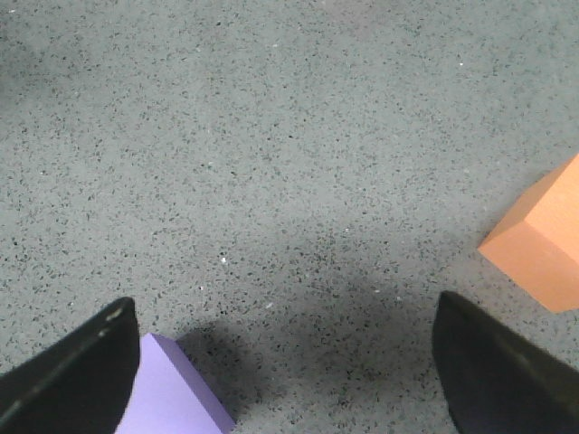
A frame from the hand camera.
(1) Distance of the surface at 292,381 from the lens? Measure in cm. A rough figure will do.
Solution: 26 cm
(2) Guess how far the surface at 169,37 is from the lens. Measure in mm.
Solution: 348 mm
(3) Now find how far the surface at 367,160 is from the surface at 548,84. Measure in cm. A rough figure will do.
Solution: 16 cm
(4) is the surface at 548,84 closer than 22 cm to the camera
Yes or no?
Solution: No
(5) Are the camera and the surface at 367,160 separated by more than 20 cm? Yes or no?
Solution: Yes
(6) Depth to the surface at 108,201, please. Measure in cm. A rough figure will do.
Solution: 30 cm
